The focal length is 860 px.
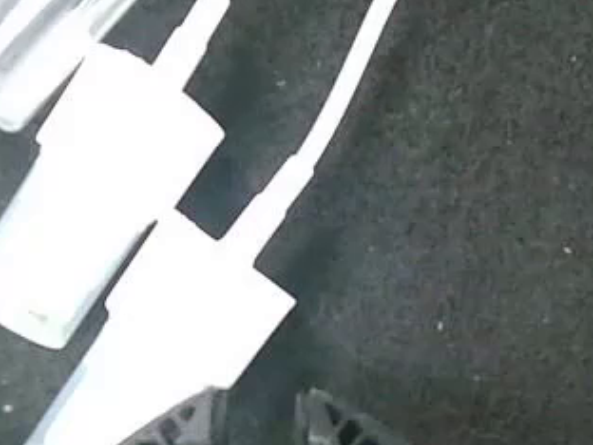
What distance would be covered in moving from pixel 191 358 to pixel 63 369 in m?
0.022

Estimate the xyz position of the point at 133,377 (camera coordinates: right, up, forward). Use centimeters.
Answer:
(-2.4, -2.3, 12.9)

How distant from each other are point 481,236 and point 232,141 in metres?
0.043

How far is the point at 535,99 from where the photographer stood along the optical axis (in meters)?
0.141

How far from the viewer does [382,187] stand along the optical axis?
0.139 m

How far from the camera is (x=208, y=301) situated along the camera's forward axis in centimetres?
12.9

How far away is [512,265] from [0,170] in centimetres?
8.3

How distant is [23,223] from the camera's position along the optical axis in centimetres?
13.0

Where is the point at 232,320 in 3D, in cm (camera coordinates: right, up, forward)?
(-1.0, -1.5, 12.9)

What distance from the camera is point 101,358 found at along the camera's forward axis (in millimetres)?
130

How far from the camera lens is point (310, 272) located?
13.7cm

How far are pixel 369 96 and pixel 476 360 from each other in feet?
0.151

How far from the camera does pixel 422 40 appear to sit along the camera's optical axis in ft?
0.470

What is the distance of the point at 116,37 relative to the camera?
14.3 centimetres

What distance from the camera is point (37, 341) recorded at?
13.6 centimetres

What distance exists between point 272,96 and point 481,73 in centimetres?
3.4

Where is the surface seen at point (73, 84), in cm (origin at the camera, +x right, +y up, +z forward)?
(-3.4, 2.1, 13.4)
